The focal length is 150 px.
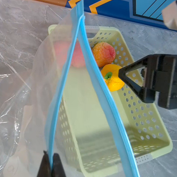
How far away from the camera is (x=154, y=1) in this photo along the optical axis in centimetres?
60.6

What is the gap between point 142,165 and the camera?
403 mm

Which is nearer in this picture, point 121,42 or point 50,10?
point 121,42

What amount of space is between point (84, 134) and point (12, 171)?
17.0 cm

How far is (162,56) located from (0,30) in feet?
1.195

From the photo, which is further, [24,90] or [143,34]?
[143,34]

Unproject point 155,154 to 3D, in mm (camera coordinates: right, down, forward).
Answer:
(117, 114, 320)

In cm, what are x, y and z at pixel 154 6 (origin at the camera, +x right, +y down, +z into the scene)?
(24.4, -29.9, 62.7)

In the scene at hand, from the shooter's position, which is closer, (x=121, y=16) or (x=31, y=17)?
(x=31, y=17)

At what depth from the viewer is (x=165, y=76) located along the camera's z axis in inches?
8.71

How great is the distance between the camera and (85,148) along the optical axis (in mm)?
342

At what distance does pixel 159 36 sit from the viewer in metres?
0.676

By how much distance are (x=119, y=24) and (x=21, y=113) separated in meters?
0.481

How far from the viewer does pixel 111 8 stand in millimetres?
582

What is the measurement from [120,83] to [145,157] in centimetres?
16.0

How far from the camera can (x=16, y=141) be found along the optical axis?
0.275 meters

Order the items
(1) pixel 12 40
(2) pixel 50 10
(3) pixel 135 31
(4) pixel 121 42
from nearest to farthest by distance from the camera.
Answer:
(1) pixel 12 40 → (4) pixel 121 42 → (2) pixel 50 10 → (3) pixel 135 31

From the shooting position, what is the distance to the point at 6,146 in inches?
10.32

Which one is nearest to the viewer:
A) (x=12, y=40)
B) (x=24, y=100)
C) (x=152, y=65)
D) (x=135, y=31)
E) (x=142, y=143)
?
(x=152, y=65)

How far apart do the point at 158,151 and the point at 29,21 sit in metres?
0.430

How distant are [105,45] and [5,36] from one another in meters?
0.271

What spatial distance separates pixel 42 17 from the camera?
0.425 meters

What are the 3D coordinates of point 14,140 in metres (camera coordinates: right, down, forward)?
(-0.148, 0.099, 0.274)
